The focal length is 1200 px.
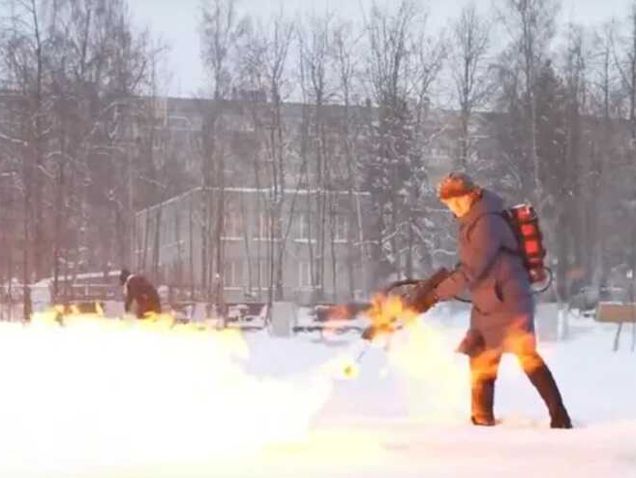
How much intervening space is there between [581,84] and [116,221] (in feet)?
72.4

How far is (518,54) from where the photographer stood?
49.4 meters

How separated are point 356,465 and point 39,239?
3913cm

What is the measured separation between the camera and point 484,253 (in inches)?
325

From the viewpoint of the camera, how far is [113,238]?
52492mm

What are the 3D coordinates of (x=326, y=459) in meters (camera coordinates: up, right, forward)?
(-1.34, 0.05, 7.31)

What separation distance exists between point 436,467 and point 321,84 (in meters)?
47.0

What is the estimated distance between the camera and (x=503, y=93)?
5154cm

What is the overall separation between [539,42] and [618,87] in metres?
7.15

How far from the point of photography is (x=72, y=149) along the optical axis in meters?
46.1

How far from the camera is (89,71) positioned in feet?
154

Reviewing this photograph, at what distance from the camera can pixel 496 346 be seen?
836cm

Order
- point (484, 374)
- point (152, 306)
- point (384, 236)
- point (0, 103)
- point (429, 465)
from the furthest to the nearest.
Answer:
point (384, 236)
point (0, 103)
point (152, 306)
point (484, 374)
point (429, 465)

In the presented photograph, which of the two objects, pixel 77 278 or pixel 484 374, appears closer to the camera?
pixel 484 374

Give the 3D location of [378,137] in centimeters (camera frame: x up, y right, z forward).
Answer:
(452, 267, 5342)

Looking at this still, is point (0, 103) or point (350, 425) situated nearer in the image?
point (350, 425)

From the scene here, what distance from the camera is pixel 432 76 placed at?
52366 mm

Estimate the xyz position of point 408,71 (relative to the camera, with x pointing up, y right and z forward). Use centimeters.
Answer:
(720, 387, 5164)

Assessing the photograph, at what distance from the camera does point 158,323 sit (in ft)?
78.0

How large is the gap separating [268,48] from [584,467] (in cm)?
4605

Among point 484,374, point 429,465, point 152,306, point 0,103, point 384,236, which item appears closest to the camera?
point 429,465

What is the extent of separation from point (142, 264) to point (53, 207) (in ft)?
40.4

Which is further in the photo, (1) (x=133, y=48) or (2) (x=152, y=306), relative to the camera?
(1) (x=133, y=48)
